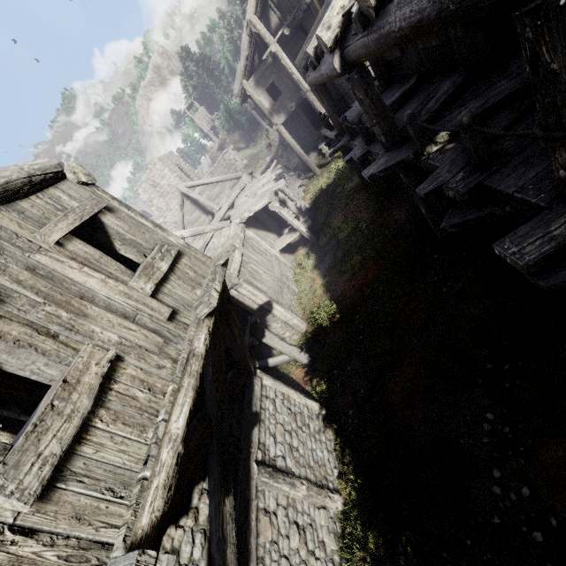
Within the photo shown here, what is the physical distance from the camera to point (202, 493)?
15.8 ft

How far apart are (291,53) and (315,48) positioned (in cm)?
1361

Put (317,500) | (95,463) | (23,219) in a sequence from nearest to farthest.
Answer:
(95,463) < (23,219) < (317,500)

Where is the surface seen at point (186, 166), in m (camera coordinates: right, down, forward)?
(-11.45, -13.75, 33.47)

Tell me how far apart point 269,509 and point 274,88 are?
2599 centimetres

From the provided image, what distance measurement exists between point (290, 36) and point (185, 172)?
19862mm

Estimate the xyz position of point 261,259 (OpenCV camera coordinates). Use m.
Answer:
(-1.10, -1.19, 14.42)

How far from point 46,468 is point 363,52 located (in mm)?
6399

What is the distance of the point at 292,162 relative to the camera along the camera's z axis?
27766 mm

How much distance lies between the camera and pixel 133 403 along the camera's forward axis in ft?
9.27

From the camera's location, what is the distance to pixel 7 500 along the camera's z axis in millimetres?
1815

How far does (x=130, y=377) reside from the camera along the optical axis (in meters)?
2.98

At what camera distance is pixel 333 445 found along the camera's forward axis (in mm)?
8102

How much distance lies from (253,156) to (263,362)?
120 ft

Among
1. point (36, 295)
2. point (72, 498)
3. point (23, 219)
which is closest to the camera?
point (72, 498)

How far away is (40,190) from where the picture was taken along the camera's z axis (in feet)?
12.6

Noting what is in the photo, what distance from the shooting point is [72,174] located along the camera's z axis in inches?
171

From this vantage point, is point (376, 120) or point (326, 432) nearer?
point (376, 120)

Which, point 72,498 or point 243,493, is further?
point 243,493

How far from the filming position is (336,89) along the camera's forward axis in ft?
66.9

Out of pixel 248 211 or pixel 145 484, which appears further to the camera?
pixel 248 211

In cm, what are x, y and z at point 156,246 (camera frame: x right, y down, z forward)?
(-211, -61, 471)

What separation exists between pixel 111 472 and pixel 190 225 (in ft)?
80.0
